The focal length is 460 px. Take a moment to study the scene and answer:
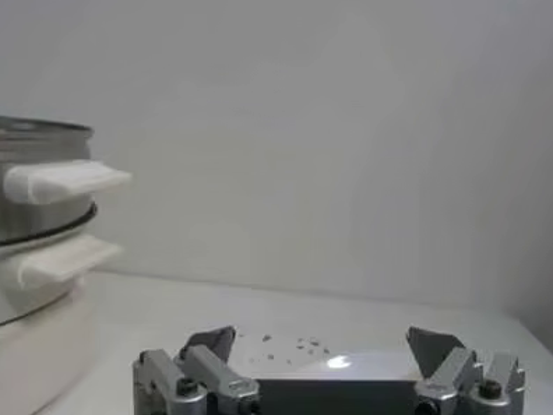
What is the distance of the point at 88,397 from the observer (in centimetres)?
38.9

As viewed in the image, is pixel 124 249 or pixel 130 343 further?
pixel 124 249

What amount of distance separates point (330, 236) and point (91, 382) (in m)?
0.340

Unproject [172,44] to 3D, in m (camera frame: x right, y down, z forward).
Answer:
(-0.138, -0.217, 0.628)

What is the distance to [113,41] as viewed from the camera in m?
0.641

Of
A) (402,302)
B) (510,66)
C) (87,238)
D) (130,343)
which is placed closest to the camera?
(87,238)

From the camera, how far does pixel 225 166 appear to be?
62.7 centimetres

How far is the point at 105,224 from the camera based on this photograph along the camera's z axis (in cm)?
66.5

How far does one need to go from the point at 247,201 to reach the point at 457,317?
1.059 feet

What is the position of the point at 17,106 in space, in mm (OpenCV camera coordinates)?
(-368, -142, 675)

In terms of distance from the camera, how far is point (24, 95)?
2.200 ft

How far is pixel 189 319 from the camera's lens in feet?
1.786

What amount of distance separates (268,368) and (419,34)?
426 mm

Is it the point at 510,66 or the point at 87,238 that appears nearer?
the point at 87,238

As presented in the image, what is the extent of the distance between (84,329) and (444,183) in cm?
45.0

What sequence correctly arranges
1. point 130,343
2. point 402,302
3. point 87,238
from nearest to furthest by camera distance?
point 87,238
point 130,343
point 402,302

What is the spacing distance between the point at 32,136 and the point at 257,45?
1.165ft

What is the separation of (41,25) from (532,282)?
2.485ft

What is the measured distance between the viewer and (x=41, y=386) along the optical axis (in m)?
0.351

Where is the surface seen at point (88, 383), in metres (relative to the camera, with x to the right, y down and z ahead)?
(-0.166, 0.156, 0.406)

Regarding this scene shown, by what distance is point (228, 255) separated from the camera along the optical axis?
2.118ft

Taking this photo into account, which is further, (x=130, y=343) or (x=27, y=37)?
(x=27, y=37)

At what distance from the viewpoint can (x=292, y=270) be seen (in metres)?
0.636
